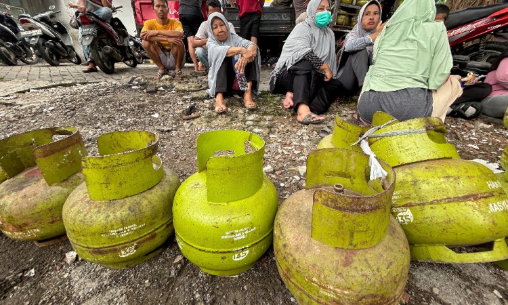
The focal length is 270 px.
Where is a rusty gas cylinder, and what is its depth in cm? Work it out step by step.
Location: (225, 205)
Edges: (217, 274), (235, 130)
Apparent span = sqrt((235 - 217)**2 + (274 - 130)**2) = 145 px
Physical span ~ 40.0 cm
Distance from the camera = focal length * physical span / apparent span = 270 * 40.0 / 145 = 74.5 cm
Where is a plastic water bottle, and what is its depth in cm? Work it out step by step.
Location: (241, 78)
Edges: (235, 58), (244, 90)
Apparent span = sqrt((244 - 235)**2 + (90 - 58)**2) = 33 px
Physical span ~ 21.0 cm
Distance from the camera = focal length * physical span / apparent span = 270 * 21.0 / 33 = 171.8 cm
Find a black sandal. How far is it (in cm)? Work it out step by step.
Location: (464, 108)
Edges: (447, 114), (482, 108)
Apparent span = sqrt((482 - 447)**2 + (114 - 108)**2) = 36 px
Physical span ~ 21.1 cm
Distance from the camera = focal length * physical span / apparent span = 270 * 21.1 / 36 = 158.2 cm
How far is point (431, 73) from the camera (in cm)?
113.6
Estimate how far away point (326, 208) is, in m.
0.66
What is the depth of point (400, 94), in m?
1.15
